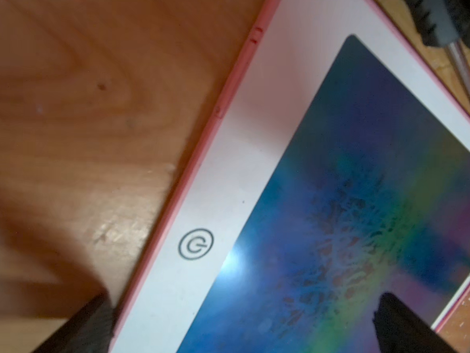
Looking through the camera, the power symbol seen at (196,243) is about 3.7 inches away.
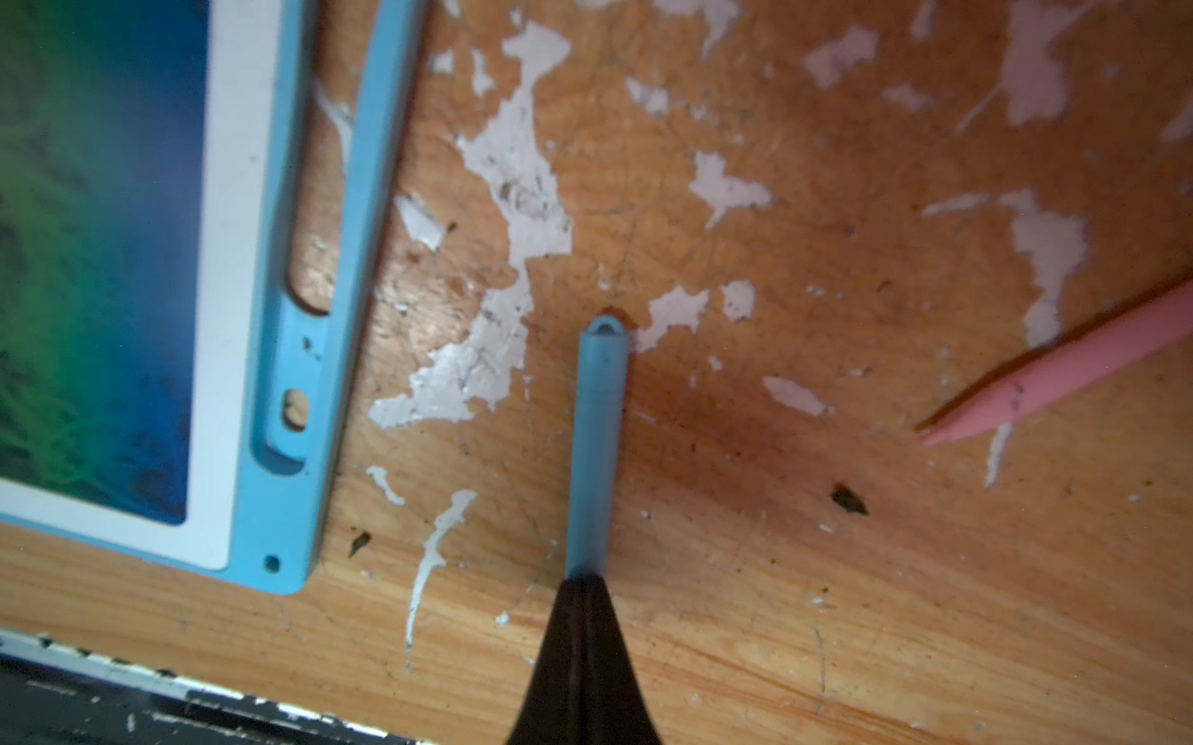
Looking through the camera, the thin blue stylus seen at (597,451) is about 3.2 inches away.
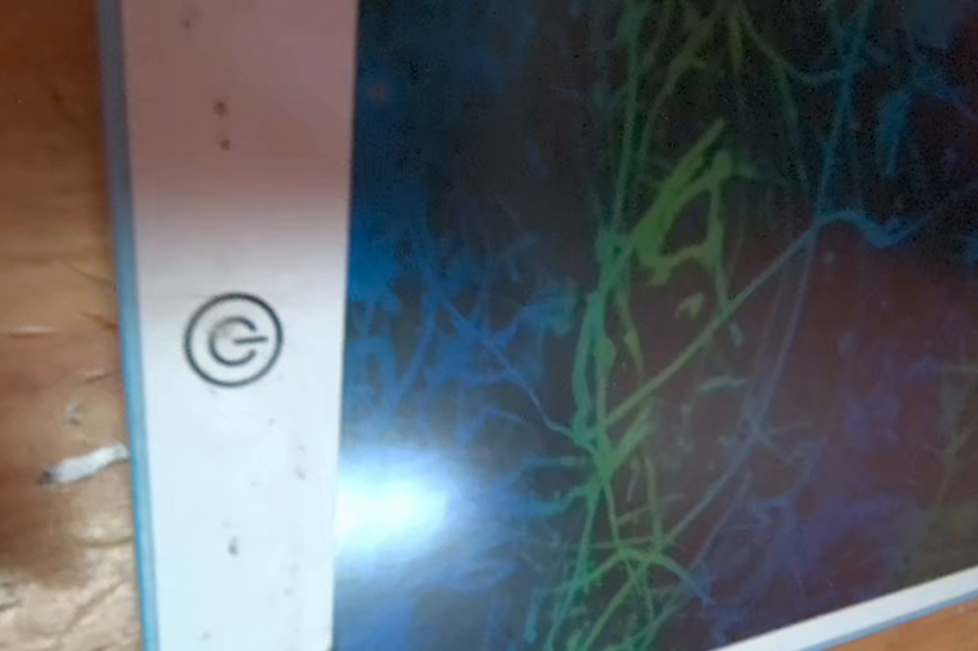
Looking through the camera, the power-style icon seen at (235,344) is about 4.1 inches away.
